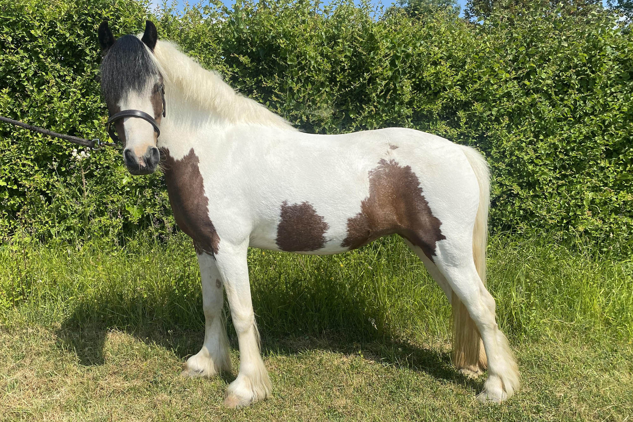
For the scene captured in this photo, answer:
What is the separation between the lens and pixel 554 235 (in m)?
4.13

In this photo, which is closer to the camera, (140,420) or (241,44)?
(140,420)

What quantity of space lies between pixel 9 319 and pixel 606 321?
18.0ft

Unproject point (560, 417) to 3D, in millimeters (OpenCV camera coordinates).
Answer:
(1555, 1314, 2449)

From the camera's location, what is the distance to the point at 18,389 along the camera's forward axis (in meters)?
2.76

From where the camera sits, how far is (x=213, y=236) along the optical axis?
8.22ft

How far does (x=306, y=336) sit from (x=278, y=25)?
307 cm

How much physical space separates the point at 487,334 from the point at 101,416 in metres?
2.62

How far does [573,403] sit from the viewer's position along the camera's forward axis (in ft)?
8.37

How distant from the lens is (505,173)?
4.19 metres

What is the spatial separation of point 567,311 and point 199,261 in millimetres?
3279

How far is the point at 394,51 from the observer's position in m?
3.92

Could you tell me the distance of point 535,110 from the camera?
4059 millimetres

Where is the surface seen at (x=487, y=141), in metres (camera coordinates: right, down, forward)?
(1.86, -0.76, 4.18)

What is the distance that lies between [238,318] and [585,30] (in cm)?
444

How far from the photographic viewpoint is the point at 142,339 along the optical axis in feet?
11.3

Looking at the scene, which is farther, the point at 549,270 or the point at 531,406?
the point at 549,270

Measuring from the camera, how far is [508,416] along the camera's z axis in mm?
2453

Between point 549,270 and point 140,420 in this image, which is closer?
point 140,420

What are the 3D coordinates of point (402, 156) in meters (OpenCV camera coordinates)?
(0.57, -0.36, 2.56)

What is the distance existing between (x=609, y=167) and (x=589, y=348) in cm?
201
